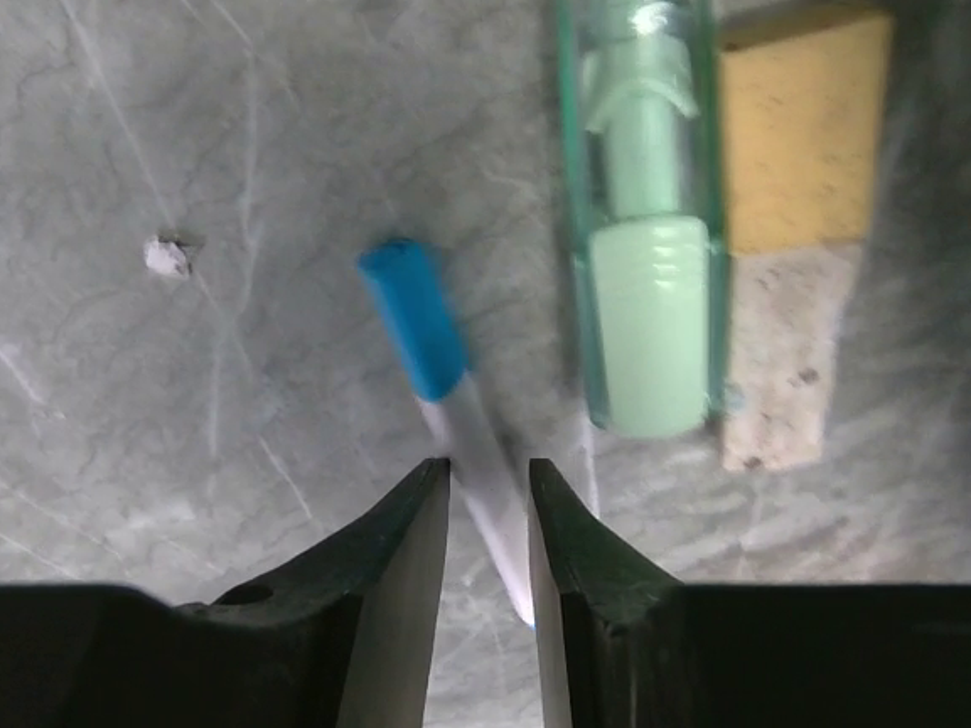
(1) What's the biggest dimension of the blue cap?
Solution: Around 0.032 meters.
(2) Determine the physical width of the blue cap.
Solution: Around 0.012 meters.
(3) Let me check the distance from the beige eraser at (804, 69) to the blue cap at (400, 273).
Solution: Around 0.070 meters.
